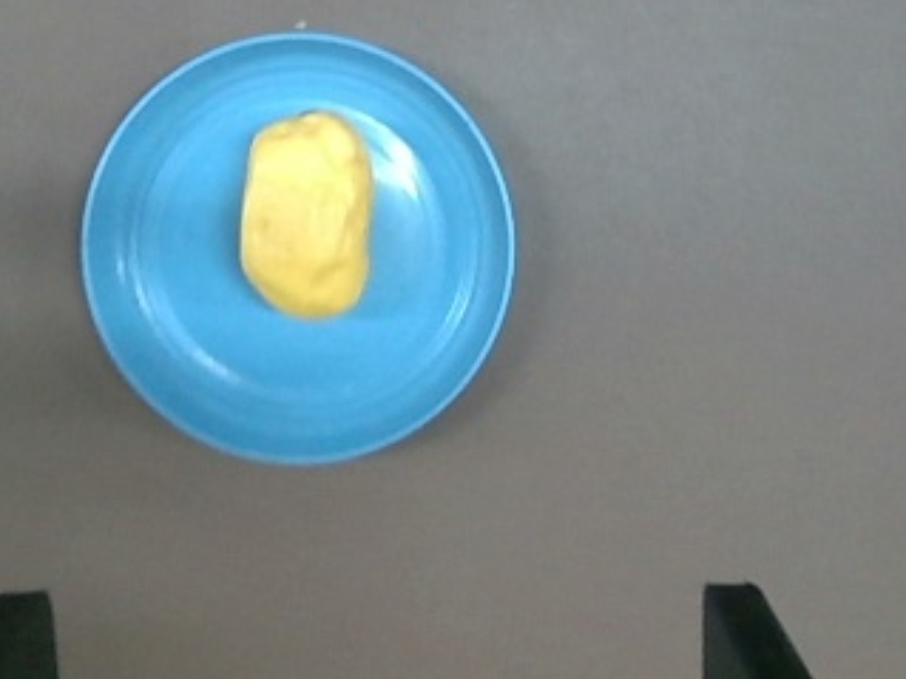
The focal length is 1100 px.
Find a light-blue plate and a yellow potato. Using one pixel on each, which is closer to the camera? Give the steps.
Light-blue plate: pixel (265, 384), depth ≈ 51.9 cm
Yellow potato: pixel (305, 237), depth ≈ 46.7 cm
Comparison: 46.7 < 51.9
Closer: yellow potato
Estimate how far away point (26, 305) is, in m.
0.523
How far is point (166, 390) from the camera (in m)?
0.511
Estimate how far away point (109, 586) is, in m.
0.532
